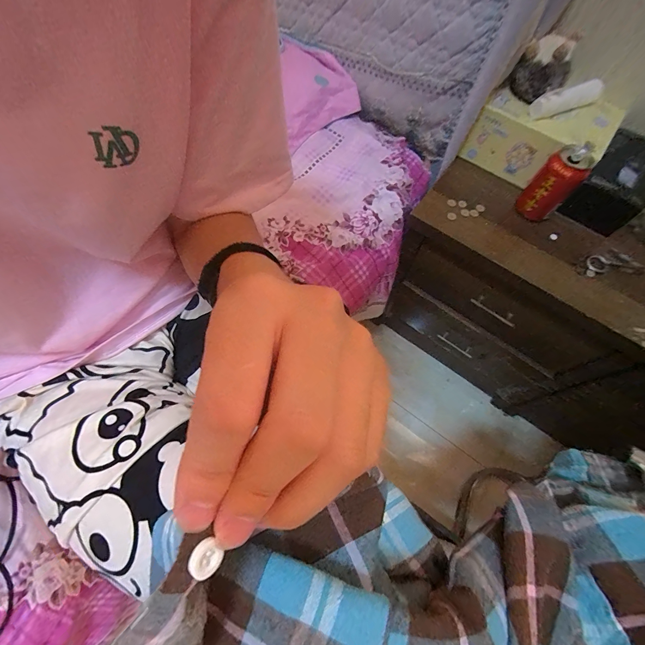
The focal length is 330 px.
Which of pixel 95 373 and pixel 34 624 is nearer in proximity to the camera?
pixel 95 373

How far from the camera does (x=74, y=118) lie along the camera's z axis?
18.4cm

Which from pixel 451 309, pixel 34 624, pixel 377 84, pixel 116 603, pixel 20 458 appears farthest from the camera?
pixel 451 309

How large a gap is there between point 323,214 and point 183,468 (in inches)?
21.96

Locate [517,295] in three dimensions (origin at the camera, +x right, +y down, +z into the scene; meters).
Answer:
(0.352, -0.049, 0.589)

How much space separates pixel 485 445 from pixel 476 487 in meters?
0.110

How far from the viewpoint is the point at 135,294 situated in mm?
338

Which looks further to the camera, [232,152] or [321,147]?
[321,147]

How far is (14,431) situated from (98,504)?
0.124 m

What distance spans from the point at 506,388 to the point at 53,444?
88.3 centimetres

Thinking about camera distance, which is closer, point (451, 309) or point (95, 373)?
point (95, 373)

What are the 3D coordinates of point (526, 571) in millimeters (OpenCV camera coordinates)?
(160, 196, 257)

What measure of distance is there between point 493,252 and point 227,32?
19.26 inches

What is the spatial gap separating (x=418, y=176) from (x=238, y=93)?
511 millimetres

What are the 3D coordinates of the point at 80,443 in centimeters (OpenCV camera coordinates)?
(-20.3, 10.1, 27.4)

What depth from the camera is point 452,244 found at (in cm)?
58.6

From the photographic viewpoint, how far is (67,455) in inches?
10.72

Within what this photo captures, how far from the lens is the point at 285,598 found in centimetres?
19.4

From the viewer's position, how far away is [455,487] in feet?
2.887

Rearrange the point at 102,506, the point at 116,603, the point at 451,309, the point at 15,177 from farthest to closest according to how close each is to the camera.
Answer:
the point at 451,309 > the point at 116,603 > the point at 102,506 > the point at 15,177

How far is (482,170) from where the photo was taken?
634 mm

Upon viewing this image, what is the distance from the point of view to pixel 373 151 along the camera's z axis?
647mm

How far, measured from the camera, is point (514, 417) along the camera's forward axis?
0.908 meters
